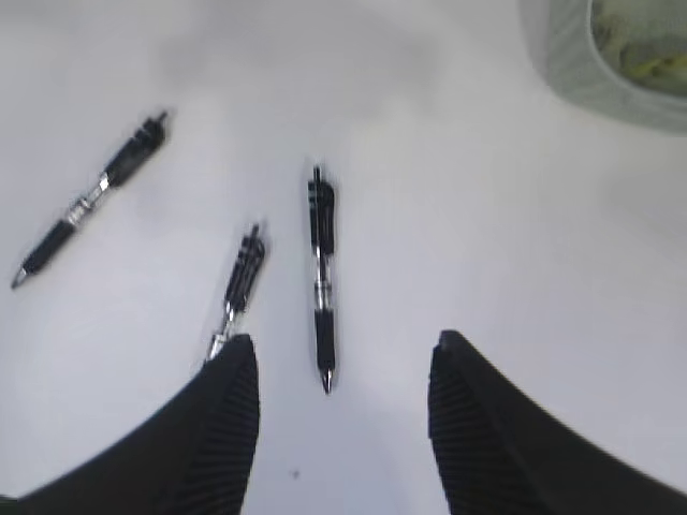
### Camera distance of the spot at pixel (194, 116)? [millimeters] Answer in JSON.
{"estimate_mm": 331}

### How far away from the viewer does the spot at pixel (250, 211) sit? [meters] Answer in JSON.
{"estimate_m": 0.33}

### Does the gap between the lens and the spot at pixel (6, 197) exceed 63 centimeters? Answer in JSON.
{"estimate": false}

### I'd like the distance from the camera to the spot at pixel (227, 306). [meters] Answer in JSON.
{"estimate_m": 0.33}

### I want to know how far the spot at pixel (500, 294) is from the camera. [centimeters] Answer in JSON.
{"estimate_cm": 34}

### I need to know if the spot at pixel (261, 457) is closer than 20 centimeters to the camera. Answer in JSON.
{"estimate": false}

